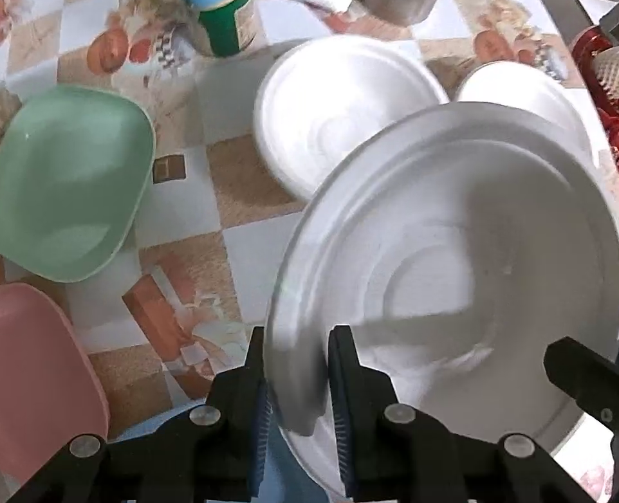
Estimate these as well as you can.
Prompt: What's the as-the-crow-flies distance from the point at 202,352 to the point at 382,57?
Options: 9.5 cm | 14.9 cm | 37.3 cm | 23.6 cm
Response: 23.6 cm

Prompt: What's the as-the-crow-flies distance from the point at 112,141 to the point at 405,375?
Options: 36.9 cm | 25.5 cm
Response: 25.5 cm

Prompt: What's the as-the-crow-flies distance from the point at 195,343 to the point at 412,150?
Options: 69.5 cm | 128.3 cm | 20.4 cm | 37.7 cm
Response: 20.4 cm

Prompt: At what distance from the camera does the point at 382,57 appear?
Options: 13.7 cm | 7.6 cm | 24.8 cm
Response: 24.8 cm

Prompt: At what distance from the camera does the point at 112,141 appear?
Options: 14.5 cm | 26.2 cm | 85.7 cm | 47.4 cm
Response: 26.2 cm

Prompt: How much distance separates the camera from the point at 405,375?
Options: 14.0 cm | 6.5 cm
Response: 14.0 cm

